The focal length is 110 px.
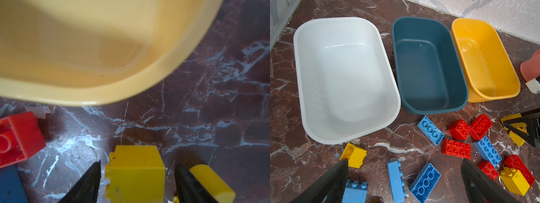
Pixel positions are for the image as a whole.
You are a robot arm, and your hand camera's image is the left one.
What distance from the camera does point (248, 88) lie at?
0.349 ft

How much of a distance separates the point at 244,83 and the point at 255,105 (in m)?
0.024

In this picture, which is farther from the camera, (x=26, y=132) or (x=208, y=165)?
(x=208, y=165)

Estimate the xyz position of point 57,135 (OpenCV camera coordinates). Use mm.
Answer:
(-72, 29, 106)

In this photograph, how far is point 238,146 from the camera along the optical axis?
112mm

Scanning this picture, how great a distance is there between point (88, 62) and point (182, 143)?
111 mm

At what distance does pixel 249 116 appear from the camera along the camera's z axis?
0.109 metres

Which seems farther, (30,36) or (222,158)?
(222,158)

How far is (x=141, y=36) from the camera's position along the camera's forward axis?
0.095m

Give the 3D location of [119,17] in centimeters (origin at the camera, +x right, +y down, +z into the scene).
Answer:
(-1.3, -6.4, 9.3)

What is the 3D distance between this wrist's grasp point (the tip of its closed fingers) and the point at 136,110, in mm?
45

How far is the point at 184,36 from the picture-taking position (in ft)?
0.119

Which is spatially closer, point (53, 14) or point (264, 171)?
point (53, 14)

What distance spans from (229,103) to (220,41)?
5.4 cm

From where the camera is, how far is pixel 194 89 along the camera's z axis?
0.105 metres

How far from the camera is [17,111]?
0.339 feet

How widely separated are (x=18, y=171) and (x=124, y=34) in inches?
6.08

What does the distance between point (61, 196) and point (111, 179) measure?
79 millimetres

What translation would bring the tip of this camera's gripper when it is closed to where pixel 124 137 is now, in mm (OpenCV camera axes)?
(-10, -19, 14)

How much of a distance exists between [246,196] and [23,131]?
218 mm

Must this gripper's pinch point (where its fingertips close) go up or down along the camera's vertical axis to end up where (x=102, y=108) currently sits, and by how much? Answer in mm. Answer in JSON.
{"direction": "up", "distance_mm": 45}

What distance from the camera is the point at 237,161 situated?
114mm

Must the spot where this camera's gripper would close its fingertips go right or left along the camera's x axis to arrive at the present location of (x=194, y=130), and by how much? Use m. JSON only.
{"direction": "right", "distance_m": 0.057}

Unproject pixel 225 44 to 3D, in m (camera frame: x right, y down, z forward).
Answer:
(0.081, -0.048, 0.102)

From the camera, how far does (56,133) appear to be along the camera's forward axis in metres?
0.106
